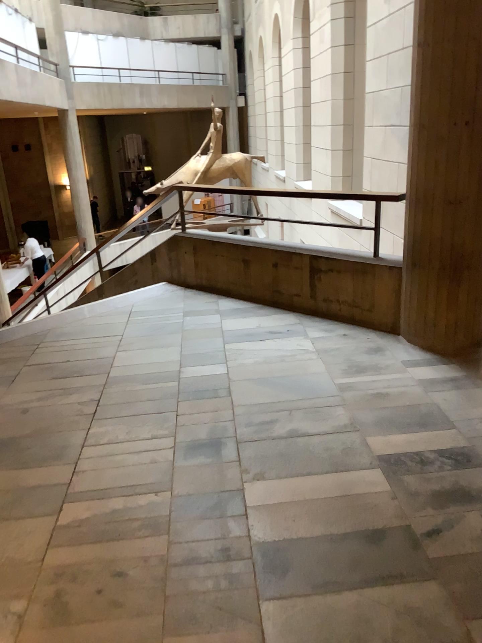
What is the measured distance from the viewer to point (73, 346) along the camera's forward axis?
387 centimetres

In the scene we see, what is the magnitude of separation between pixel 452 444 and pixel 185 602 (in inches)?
53.1

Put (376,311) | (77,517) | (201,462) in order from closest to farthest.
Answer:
(77,517) < (201,462) < (376,311)

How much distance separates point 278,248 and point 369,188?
0.96m

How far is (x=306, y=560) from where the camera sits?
1842 mm

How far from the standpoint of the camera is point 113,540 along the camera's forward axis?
6.56 ft

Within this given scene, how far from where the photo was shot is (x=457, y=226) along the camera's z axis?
9.98ft

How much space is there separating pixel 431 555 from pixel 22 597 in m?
1.38

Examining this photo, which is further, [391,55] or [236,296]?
[236,296]

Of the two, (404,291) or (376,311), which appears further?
(376,311)

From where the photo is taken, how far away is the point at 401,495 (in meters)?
2.12

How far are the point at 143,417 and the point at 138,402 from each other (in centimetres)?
18

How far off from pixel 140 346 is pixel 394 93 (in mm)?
2312

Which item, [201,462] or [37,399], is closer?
[201,462]

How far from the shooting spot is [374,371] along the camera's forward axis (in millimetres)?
3145

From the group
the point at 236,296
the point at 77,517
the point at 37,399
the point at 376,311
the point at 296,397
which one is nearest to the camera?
the point at 77,517

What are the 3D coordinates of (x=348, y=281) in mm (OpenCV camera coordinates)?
(786, -239, 3867)

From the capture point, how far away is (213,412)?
286 cm

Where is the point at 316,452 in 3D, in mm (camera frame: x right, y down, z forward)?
(347, 625, 2438)

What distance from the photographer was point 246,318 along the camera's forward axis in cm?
417

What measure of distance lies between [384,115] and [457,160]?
610 mm

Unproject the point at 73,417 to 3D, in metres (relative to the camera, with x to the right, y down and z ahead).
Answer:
(-0.91, 0.56, 2.91)

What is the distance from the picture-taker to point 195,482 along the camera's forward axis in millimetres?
2297
